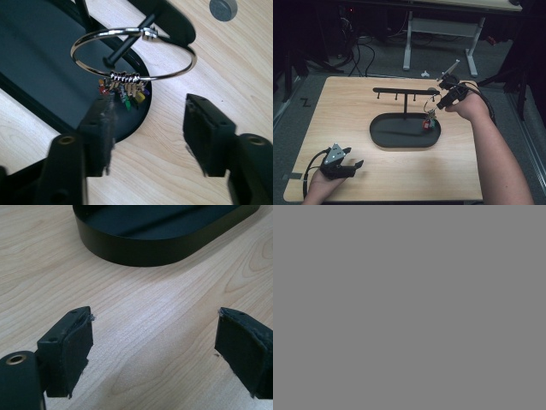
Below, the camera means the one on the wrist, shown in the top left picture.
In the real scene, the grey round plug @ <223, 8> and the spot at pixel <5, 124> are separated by 0.39 metres, point to point.
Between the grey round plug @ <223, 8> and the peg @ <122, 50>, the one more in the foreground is the peg.
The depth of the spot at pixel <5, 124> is 0.27 metres.
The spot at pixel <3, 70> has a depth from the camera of 0.27 metres.
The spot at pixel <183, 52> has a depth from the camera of 0.30 metres.
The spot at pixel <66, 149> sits 0.07 metres from the camera.
